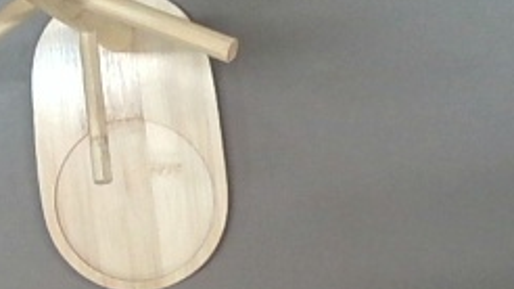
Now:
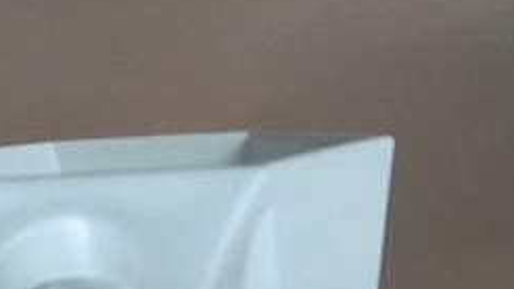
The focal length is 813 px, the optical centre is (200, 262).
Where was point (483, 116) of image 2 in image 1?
out of view
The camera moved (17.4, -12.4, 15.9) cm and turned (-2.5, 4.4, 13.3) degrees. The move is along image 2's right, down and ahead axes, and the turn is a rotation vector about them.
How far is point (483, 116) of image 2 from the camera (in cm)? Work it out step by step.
In image 1: out of view, so can't triangulate
Depth by eye ≈ 45.9 cm
